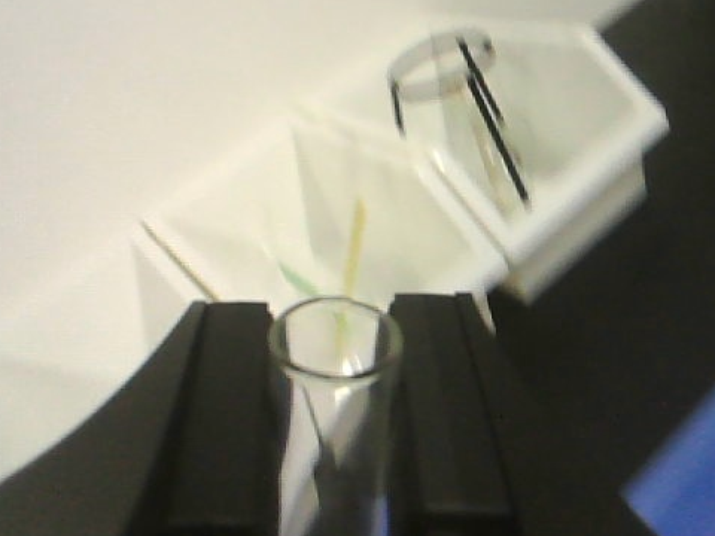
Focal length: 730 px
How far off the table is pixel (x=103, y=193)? 14.9 centimeters.
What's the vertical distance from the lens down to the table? 34.0 centimeters.
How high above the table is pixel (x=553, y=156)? 2.1 centimeters.
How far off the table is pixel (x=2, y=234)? 16.4 centimeters.
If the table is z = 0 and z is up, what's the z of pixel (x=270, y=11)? 20.3 centimeters.
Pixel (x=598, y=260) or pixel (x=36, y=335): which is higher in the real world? Pixel (x=36, y=335).
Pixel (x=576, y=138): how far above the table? 4.1 centimeters.
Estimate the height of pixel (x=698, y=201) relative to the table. 0.0 centimeters.
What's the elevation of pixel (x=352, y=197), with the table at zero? 7.6 centimeters.
